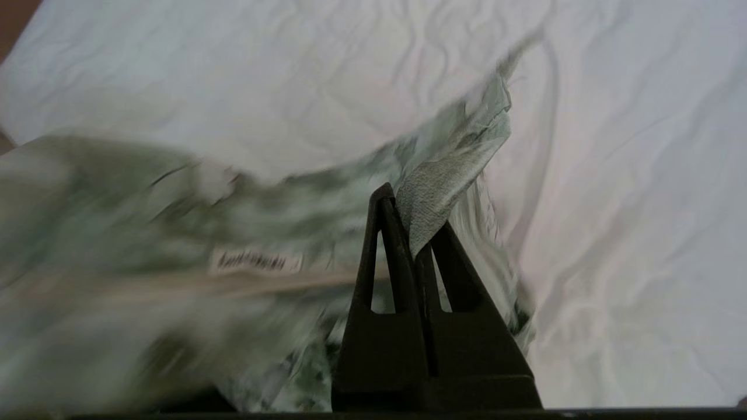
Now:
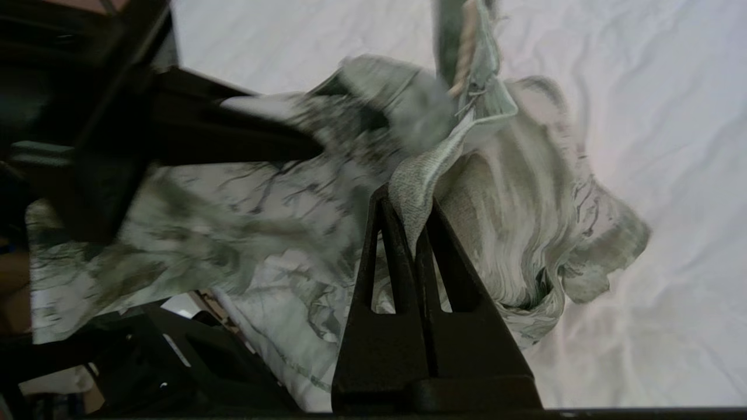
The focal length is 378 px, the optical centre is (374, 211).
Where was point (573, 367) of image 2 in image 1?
[548, 375]
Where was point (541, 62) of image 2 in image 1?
[503, 25]
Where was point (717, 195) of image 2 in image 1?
[702, 175]
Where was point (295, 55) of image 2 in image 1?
[220, 29]
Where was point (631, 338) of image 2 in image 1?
[610, 340]
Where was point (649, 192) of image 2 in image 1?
[627, 175]
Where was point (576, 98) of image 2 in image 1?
[542, 67]
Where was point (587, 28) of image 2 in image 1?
out of view
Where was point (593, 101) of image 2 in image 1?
[560, 70]
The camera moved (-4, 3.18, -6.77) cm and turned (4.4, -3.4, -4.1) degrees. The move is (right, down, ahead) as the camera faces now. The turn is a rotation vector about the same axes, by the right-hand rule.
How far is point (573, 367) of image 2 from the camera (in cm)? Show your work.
Match in image 1: (548, 375)
Lens distortion: small
With the camera's turn undone = (548, 375) rotated by (-4.4, 3.4, 4.1) degrees = (569, 430)
Parallax in y = 430 - 367 = 63 px
Pixels from centre = 430 - 211 = 219 px
Depth = (focal length * move down - pixels from centre * move ahead) / parallax = (378 * 3.18 - 219 * (-6.77)) / 63 = (1202.04 - (-1482.63)) / 63 = 2684.67 / 63 = 42.6 cm
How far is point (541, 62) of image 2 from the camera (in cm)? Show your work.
Match in image 1: (503, 25)
Lens distortion: small
With the camera's turn undone = (503, 25) rotated by (-4.4, 3.4, 4.1) degrees = (536, 66)
Parallax in x = 536 - 541 = -5 px, too small to triangulate
Depth ≈ 49.9 cm
